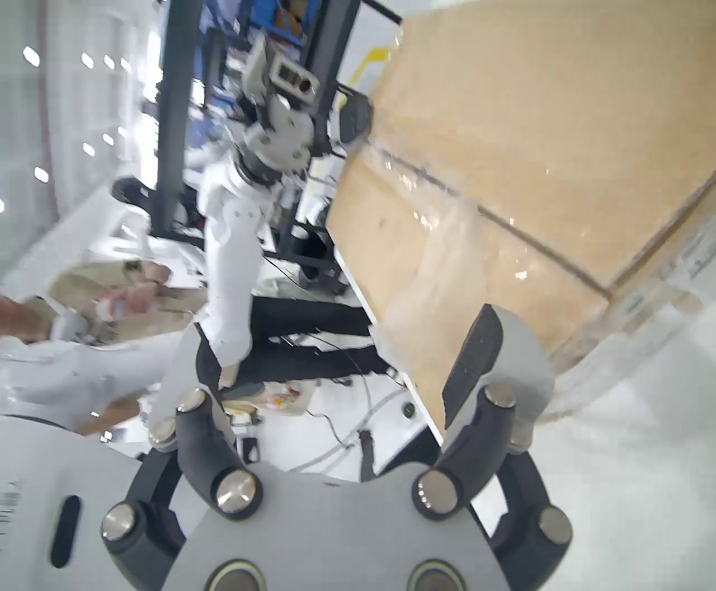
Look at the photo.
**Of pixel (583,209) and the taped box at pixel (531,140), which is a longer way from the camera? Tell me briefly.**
The taped box at pixel (531,140), I'd say.

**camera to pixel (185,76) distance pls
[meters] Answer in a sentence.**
It's roughly 0.605 m from the lens.

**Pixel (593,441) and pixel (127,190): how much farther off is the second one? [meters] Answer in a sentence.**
Pixel (127,190) sits 1.039 m further back.

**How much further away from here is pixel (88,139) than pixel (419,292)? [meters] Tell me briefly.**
About 3.933 m further away.

